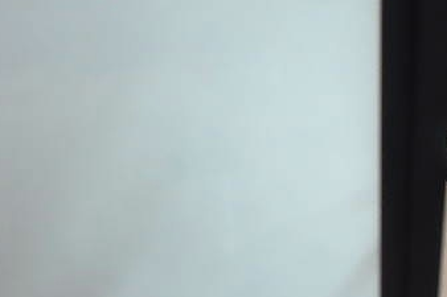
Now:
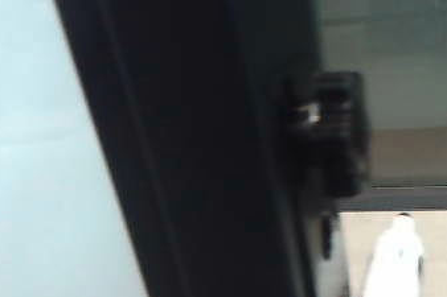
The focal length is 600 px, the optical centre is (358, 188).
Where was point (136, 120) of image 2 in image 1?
[410, 62]
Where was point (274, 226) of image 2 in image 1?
out of view
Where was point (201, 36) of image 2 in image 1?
[442, 36]
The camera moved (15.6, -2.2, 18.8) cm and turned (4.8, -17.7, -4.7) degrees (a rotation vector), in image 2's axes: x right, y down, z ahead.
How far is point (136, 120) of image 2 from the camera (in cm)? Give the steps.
Match in image 1: (410, 62)
Lens distortion: small
Corrected for the turn = (410, 62) rotated by (-4.8, 17.7, 4.7) degrees = (615, 119)
Parallax in x = 615 − 136 = 479 px
Pixels from centre = 615 − 358 = 257 px
Depth = (focal length × move right − pixels from centre × move ahead) ÷ parallax = (600 × 15.6 − 257 × 18.8) ÷ 479 = (9360 − 4831.6) ÷ 479 = 4528.4 ÷ 479 = 9.5 cm
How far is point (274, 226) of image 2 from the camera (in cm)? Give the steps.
Match in image 1: out of view, so can't triangulate
Estimated depth ≈ 9.6 cm
